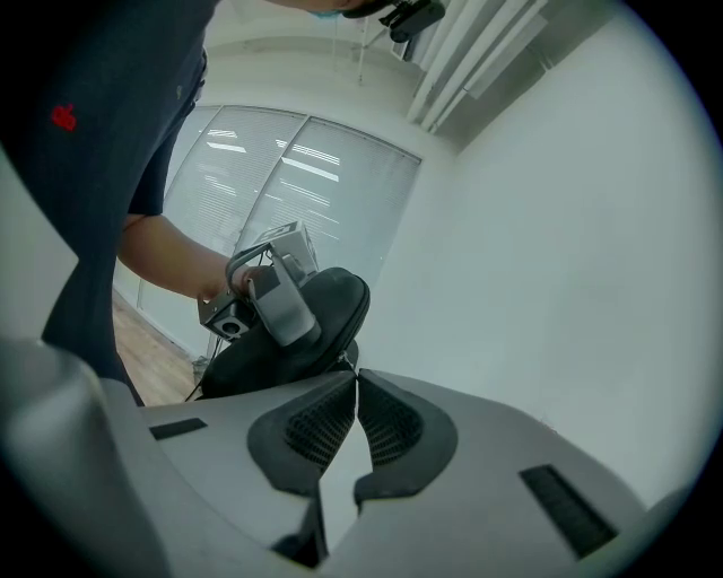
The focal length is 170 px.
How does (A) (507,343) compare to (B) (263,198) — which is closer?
(A) (507,343)

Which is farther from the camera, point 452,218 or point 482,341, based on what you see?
point 452,218

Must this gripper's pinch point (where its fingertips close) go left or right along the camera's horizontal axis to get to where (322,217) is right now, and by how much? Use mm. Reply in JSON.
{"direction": "left", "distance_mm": 266}

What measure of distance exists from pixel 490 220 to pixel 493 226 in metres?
0.047

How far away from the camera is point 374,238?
1.277 meters

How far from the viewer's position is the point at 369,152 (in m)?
1.243

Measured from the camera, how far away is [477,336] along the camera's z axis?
52.4cm

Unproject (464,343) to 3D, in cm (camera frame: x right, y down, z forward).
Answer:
(40.2, 22.1, 56.5)

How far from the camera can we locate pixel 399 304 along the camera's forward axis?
50.34 inches

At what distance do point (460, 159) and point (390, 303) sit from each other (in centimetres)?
145.2

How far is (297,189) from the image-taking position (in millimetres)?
1204

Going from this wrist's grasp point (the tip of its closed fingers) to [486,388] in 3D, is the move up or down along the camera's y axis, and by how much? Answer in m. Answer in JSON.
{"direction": "down", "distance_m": 0.259}

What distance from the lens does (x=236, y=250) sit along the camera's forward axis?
3.848 feet

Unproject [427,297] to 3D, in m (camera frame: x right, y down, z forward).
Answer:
(0.412, 0.073, 0.972)

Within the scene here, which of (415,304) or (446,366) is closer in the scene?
(446,366)

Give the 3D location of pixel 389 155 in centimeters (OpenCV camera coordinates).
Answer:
(26.7, -112.9, 125.8)

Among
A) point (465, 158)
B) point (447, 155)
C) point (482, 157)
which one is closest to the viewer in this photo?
point (482, 157)

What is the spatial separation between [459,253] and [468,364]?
0.573 metres

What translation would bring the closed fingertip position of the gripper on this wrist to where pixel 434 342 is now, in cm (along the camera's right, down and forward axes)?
(36.2, 21.6, 63.0)

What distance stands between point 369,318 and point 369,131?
64.36 inches

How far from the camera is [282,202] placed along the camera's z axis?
3.930ft

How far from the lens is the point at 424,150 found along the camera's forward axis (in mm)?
1271

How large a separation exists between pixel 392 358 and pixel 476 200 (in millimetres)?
1101

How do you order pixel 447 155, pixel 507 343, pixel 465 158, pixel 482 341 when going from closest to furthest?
1. pixel 507 343
2. pixel 482 341
3. pixel 465 158
4. pixel 447 155

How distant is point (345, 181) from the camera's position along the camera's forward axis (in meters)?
1.238

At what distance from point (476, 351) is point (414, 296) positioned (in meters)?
0.672

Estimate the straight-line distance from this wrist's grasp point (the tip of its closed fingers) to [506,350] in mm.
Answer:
548
